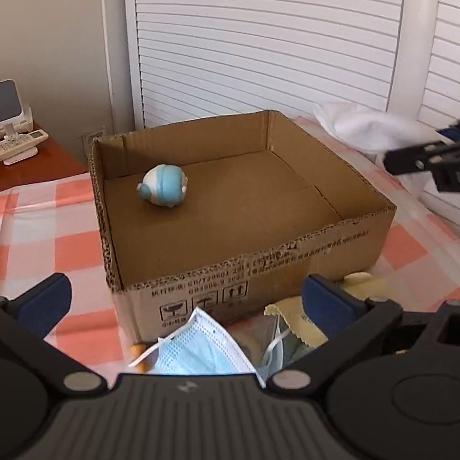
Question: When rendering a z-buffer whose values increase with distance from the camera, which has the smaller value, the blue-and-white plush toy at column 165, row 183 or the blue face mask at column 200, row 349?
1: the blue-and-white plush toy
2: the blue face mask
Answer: 2

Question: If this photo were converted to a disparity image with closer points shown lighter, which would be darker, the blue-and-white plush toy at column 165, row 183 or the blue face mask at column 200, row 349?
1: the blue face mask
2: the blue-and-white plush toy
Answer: 2

